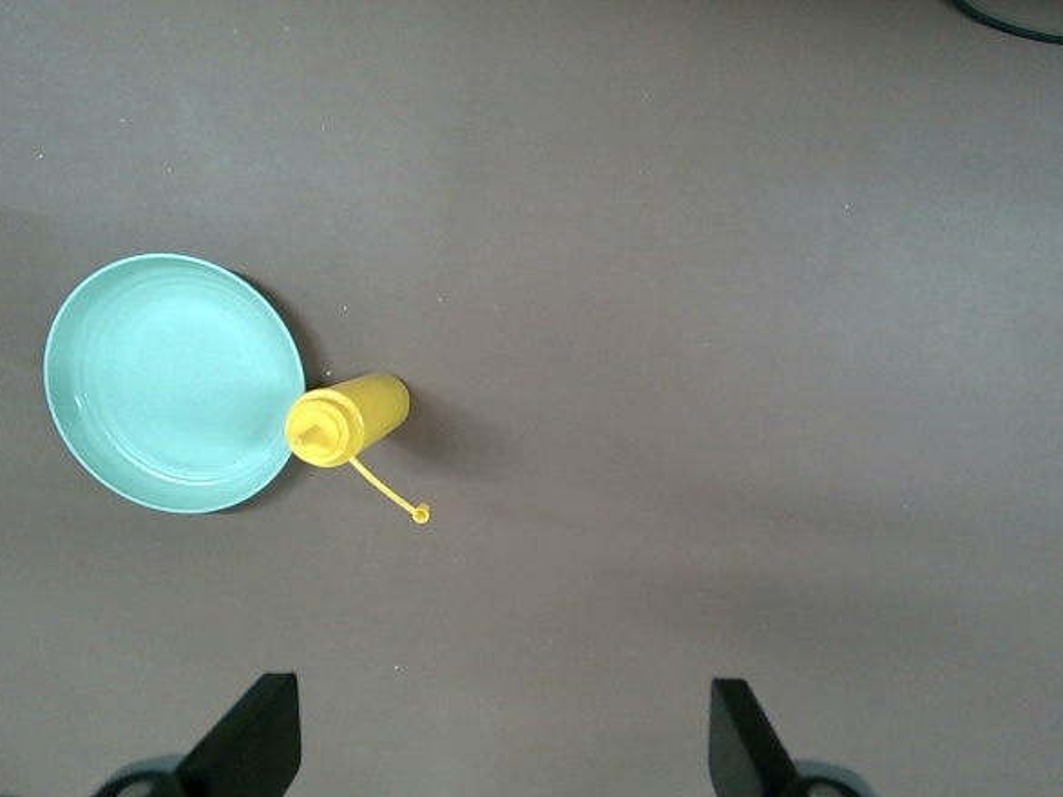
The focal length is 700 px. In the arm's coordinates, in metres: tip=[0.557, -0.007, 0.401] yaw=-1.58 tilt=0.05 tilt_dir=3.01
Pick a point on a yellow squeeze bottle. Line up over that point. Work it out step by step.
Yellow squeeze bottle: pixel (337, 421)
Spot straight below the gripper: (541, 430)
Gap right in the picture: about -0.115 m
Gap up in the picture: about 0.030 m
Picture right, in the arm's axes = (cos(yaw), sin(yaw)) = (cos(-1.58), sin(-1.58)) = (-0.009, -1.000)
Picture up, in the arm's axes = (-sin(yaw), cos(yaw)) = (1.000, -0.009)
Move = gap right * picture right + gap up * picture up = -0.115 * (-0.009, -1.000) + 0.030 * (1.000, -0.009) = (0.031, 0.115) m
Goal = tip + move = (0.557, -0.007) + (0.031, 0.115) = (0.588, 0.108) m
Length of the move = sqrt(0.031^2 + 0.115^2) = 0.119 m
Lined up before moving (within 0.02 m)? 0.119 >= 0.02, so no
